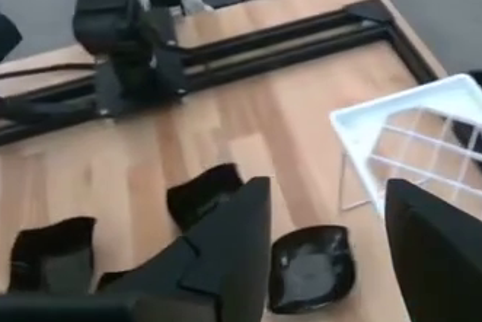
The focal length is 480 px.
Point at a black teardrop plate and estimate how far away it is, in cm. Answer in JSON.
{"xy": [310, 280], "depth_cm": 46.0}
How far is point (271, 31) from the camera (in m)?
0.719
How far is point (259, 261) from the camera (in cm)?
8.6
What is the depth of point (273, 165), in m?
0.576
